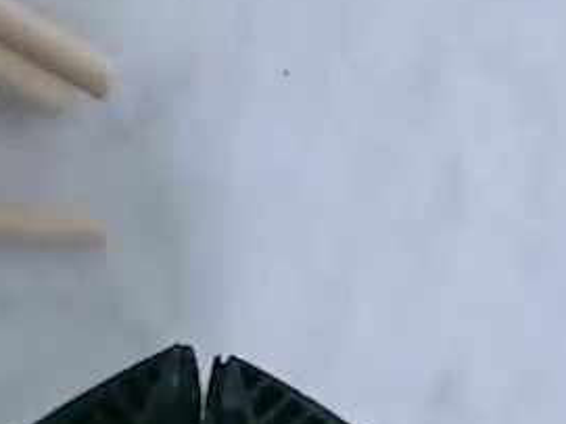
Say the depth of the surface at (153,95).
Its depth is about 131 mm.
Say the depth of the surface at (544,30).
Its depth is about 139 mm.
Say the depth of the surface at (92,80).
Its depth is about 129 mm.
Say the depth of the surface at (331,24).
Its depth is about 134 mm.
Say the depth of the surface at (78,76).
Its depth is about 128 mm.
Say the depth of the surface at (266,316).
Its depth is about 139 mm.
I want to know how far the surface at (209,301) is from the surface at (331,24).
Just about 44 mm.
